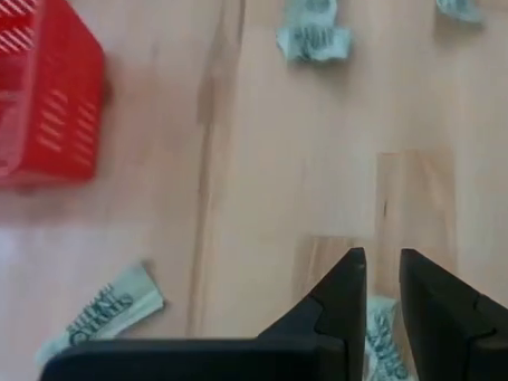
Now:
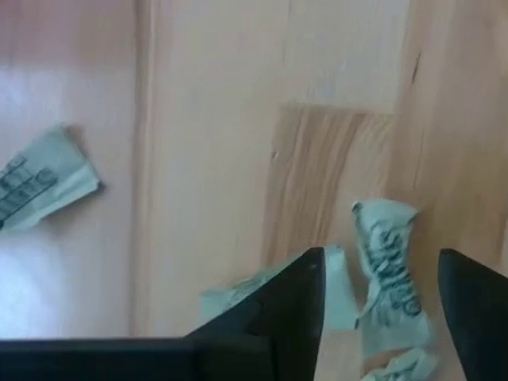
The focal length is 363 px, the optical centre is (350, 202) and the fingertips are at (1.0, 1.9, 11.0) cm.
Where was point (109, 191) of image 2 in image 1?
[171, 308]
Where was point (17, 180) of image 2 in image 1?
[106, 304]
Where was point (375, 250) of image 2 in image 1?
[371, 330]
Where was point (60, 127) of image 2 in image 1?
[140, 262]
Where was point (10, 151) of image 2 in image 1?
[102, 284]
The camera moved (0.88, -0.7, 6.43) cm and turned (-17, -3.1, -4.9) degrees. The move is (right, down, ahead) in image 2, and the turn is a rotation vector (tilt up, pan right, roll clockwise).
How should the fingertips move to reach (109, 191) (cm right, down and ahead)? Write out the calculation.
Same point in image 1: (171, 308)
Lens distortion: small
Corrected for the turn = (171, 308) rotated by (17, 3.1, 4.9) degrees = (197, 183)
Disparity in x = 197 - 109 = 88 px
Pixels from centre = 197 - 350 = -153 px
Depth = (focal length * move right - pixels from centre * move ahead) / disparity = (363 * 0.88 - (-153) * 6.43) / 88 = (319.44 - (-983.79)) / 88 = 1303.23 / 88 = 14.8 cm
Right of the camera = (x - centre x) * depth / focal length = (109 - 350) * 14.8 / 363 = -9.8 cm
Down from the camera = (y - centre y) * depth / focal length = (191 - 202) * 14.8 / 363 = -0.4 cm
Offset = (right, down, depth) - fingertips = (-9.8, -0.4, 14.8) - (1.0, 1.9, 11.0) = (-10.8, -2.3, 3.8) cm
Is that point where the fingertips would close? no
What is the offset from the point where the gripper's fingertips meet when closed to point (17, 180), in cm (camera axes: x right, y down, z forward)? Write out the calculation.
Same point in image 1: (106, 304)
Lens distortion: small
Corrected for the turn = (106, 304) rotated by (17, 3.1, 4.9) degrees = (137, 173)
Disparity in x = 137 - 17 = 120 px
Pixels from centre = 137 - 350 = -213 px
Depth = (focal length * move right - pixels from centre * move ahead) / disparity = (363 * 0.88 - (-213) * 6.43) / 120 = (319.44 - (-1369.59)) / 120 = 1689.03 / 120 = 14.1 cm
Right of the camera: about -13.1 cm
Down from the camera: about -0.9 cm
Offset = (right, down, depth) - fingertips = (-13.1, -0.9, 14.1) - (1.0, 1.9, 11.0) = (-14.1, -2.8, 3.1) cm
Is that point where the fingertips would close? no
